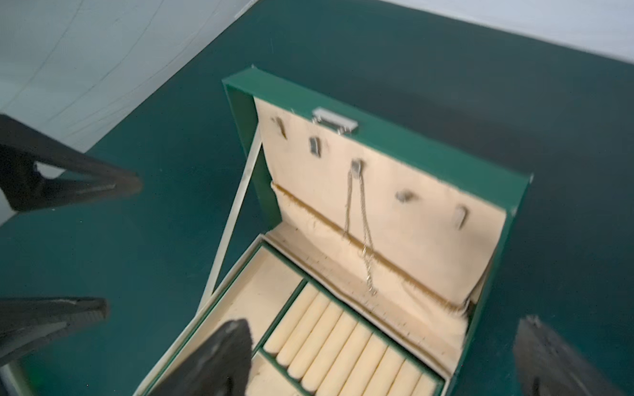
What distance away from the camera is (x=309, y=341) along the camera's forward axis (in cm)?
31.4

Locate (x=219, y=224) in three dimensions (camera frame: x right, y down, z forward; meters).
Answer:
(-0.127, 0.030, 0.477)

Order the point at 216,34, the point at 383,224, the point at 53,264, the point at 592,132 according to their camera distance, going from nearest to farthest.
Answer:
the point at 383,224 < the point at 592,132 < the point at 53,264 < the point at 216,34

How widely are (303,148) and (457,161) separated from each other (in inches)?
5.42

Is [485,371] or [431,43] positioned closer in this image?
[485,371]

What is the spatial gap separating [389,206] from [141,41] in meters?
0.607

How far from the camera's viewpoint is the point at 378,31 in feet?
1.896

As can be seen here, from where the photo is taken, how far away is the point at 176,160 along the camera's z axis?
564 millimetres

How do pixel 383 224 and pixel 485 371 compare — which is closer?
pixel 383 224

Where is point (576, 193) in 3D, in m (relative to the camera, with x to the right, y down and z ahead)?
(0.310, -0.003, 0.339)

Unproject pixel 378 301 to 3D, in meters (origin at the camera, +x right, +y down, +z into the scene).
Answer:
(0.061, 0.091, 0.312)

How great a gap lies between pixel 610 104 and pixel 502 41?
187 mm

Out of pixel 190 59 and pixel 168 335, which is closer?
pixel 168 335

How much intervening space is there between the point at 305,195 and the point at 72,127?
51.7cm

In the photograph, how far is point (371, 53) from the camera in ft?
1.808

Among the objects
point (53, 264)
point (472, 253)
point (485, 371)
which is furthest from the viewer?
point (53, 264)

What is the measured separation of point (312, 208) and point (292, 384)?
0.143m

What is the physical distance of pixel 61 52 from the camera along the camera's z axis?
0.572 metres

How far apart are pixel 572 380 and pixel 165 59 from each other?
76.3 cm

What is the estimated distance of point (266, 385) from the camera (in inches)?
12.34

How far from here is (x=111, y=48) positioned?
61.1 cm

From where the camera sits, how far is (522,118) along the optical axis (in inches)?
15.87

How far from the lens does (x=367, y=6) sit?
0.627m
